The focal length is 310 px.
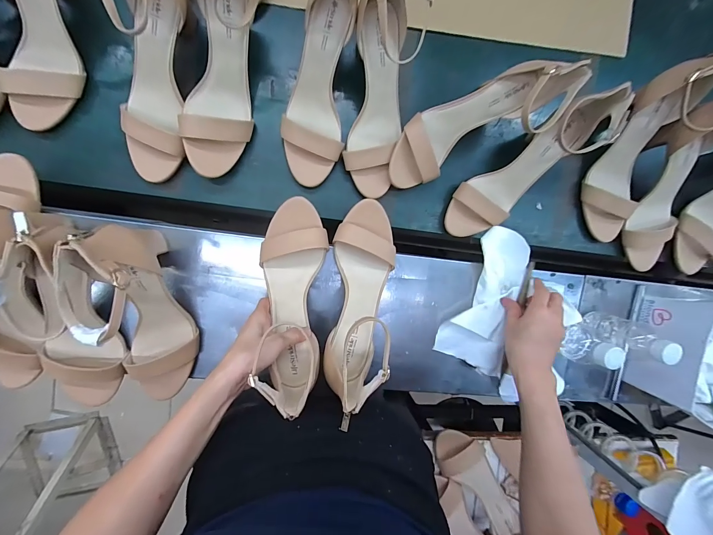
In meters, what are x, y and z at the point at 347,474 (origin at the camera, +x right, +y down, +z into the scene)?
(-0.008, 0.194, 0.294)

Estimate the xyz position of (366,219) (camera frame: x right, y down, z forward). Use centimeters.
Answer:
(1.5, -7.2, 46.9)

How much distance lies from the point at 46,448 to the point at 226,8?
173.8cm

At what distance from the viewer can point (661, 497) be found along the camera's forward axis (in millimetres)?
417

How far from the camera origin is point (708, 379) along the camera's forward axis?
21.44 inches

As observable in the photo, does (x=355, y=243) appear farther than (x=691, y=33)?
No

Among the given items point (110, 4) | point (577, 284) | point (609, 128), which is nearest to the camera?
point (110, 4)

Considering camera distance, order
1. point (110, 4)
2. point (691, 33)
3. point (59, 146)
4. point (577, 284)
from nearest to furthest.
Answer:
point (110, 4) → point (59, 146) → point (577, 284) → point (691, 33)

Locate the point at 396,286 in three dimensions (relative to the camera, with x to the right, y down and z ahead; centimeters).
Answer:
(6.5, 3.1, 51.4)

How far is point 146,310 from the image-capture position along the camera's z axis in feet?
1.403

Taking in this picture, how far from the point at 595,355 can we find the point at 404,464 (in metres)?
0.313

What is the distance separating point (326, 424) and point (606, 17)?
2.792 feet

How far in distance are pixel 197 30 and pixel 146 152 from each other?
0.211 m

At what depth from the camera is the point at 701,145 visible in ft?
1.762

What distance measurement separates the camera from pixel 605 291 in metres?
0.569

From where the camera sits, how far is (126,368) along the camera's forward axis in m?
0.444

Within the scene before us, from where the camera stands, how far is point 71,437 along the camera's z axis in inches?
50.81

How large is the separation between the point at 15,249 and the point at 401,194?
48.1 cm

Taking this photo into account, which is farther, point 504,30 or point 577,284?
point 504,30

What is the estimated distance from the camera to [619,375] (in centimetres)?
58.0

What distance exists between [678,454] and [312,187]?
100.6 cm

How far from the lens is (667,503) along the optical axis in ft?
1.326

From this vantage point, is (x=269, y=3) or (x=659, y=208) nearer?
(x=269, y=3)
